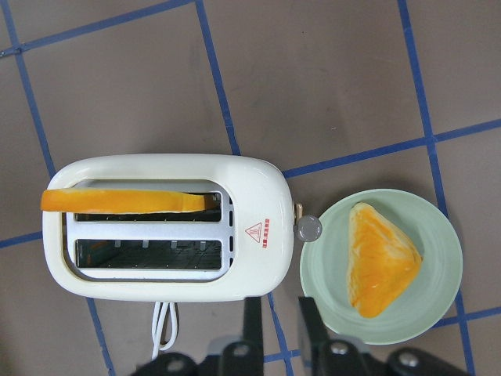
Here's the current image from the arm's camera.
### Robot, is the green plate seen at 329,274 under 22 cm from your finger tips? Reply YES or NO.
NO

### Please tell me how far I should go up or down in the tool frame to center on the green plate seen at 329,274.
down: 8.5 cm

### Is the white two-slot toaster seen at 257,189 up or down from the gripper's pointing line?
up

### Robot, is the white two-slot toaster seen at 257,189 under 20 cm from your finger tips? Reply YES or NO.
YES

